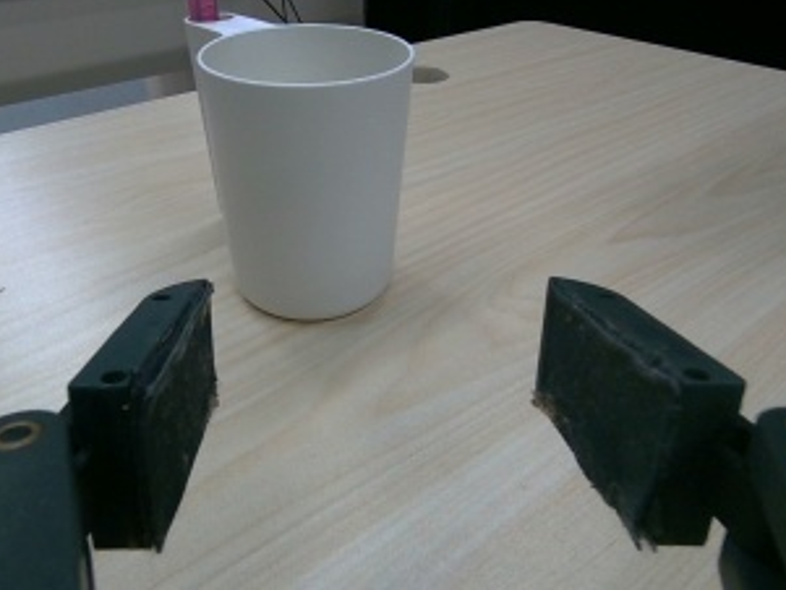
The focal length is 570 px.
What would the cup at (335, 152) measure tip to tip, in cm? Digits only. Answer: 11.7
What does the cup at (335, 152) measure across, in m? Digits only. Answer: 0.070
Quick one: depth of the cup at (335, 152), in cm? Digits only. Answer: 18.2
